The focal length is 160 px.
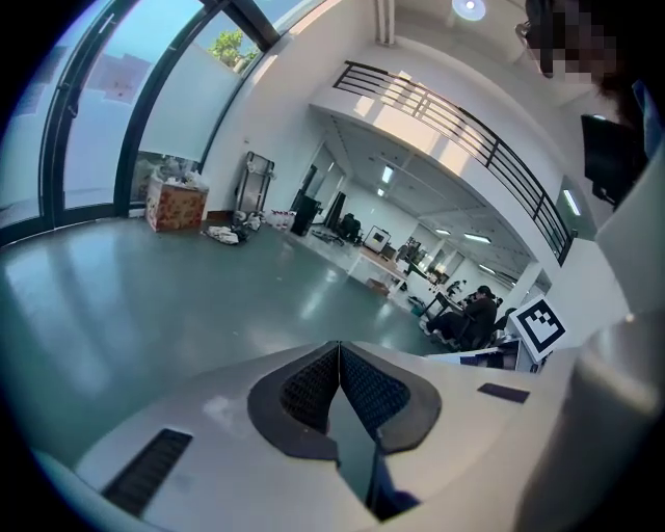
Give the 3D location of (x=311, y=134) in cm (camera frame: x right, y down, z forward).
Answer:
(-51.2, -269.2, 266.6)

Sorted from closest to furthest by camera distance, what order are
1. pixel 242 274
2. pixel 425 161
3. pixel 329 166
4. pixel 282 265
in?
pixel 242 274 → pixel 282 265 → pixel 425 161 → pixel 329 166

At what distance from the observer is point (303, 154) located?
2.935m

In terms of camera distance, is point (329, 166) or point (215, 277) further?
point (329, 166)

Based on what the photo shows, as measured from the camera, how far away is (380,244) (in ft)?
10.245

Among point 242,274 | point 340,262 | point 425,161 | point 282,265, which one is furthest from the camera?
point 340,262

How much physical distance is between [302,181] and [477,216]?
429.6cm

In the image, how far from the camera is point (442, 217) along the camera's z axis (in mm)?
4802

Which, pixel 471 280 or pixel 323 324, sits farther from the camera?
pixel 471 280

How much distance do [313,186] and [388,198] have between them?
3.319 m

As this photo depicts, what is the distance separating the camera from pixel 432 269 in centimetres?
629.9

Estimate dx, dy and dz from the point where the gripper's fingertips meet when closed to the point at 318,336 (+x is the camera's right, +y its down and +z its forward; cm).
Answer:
(-15.0, 51.7, 108.5)

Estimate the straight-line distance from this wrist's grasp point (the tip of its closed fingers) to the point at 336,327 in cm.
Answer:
138.3

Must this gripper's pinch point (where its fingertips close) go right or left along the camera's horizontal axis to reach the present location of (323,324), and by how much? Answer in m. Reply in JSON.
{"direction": "left", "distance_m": 0.118}

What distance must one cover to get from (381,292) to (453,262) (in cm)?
539.4

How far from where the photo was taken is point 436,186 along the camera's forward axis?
311.8cm

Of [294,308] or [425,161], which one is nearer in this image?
[294,308]

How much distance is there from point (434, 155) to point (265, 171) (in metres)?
2.650

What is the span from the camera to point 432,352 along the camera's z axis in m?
1.769

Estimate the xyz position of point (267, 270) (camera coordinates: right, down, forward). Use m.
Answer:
(-0.739, 0.059, 1.615)

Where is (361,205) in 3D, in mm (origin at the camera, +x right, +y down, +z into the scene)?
(1086, -2621, 6560)

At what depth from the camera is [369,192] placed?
6370 mm

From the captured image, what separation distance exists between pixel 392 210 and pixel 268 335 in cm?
671.1

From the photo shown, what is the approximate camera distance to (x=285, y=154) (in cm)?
244.6

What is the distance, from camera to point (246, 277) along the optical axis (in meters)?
1.342

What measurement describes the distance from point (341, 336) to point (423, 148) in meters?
2.757

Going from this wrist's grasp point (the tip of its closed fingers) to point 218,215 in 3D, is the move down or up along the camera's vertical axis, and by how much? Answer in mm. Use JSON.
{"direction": "up", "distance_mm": 778}
